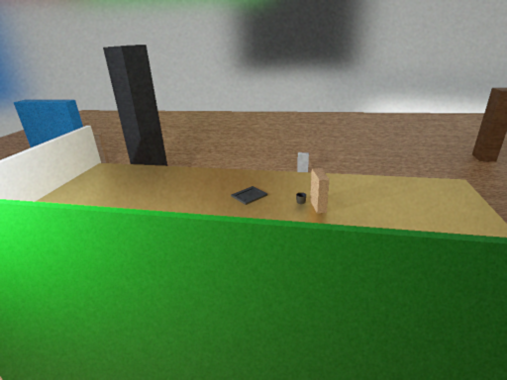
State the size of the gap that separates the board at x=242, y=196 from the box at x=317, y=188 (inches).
6.4
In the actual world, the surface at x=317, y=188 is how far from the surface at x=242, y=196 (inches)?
11.8
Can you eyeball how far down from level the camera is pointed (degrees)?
27
